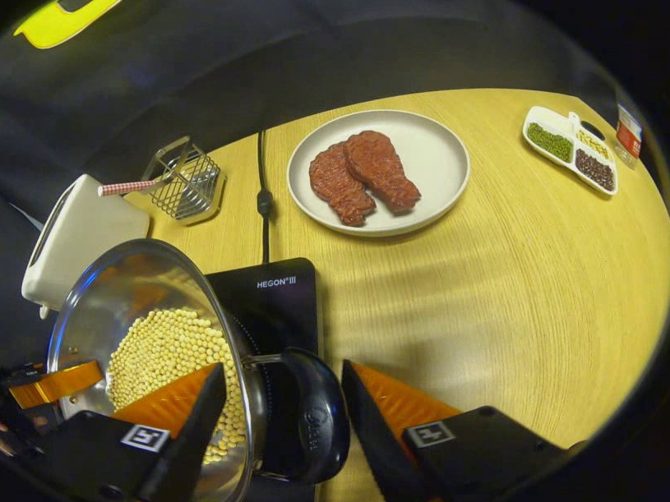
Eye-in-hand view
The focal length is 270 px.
Q: quick q: the pot located at <123, 283> under 3 inches from the cam? Reply YES or NO.
A: NO
Q: Given 5.9 inches, is the wooden table located at <493, 283> nearer the camera than that? Reply YES or NO.
A: NO
Q: Report the point-to-point distance between the plate located at <436, 144> and the cooktop located at <272, 300>. (in inches)
A: 10.8
Q: How do the plate located at <436, 144> and the cooktop located at <272, 300> compare, which is closer to the camera?
A: cooktop
Q: Am I right that the spot at <210, 167> is closer to the camera than the spot at <397, 407>, or not? Reply YES or NO.
A: NO
Q: how about the spot at <348, 267>, is it farther than 4.6 inches from the camera
Reply YES or NO.
A: YES
